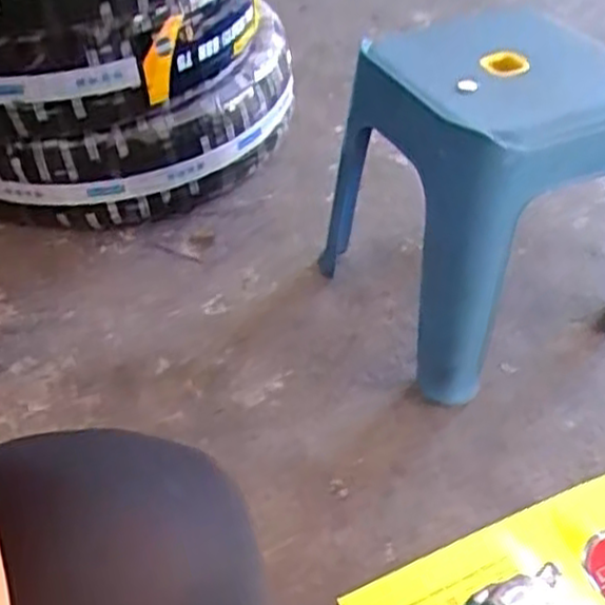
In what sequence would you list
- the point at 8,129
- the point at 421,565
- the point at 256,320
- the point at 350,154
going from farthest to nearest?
the point at 8,129 → the point at 256,320 → the point at 350,154 → the point at 421,565

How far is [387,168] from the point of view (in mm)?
1304

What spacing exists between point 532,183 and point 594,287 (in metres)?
0.339

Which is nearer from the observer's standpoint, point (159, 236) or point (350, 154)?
point (350, 154)

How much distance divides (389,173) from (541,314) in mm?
394

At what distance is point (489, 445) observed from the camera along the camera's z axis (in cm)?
86.4

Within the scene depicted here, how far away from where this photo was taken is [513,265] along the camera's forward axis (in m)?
1.062

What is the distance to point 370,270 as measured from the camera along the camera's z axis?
1060 millimetres

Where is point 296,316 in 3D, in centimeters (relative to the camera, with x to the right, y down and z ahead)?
(-0.7, 1.8, 101.4)

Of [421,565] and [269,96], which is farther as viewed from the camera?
[269,96]

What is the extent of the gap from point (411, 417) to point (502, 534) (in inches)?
13.48

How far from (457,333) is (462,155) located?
0.201 meters

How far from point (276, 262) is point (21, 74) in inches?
15.63

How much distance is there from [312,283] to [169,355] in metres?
0.213

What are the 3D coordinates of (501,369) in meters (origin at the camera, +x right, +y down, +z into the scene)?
(0.237, 0.080, 0.945)

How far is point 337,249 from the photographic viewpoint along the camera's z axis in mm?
1042

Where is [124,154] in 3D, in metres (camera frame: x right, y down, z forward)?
(-0.235, -0.196, 1.070)

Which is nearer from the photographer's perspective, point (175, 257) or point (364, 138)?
point (364, 138)

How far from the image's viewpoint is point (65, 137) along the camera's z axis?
1.030 m

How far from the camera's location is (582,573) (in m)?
0.541

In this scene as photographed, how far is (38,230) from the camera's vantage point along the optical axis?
1172mm

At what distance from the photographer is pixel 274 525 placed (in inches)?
31.41

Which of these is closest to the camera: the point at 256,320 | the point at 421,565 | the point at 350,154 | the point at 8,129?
the point at 421,565
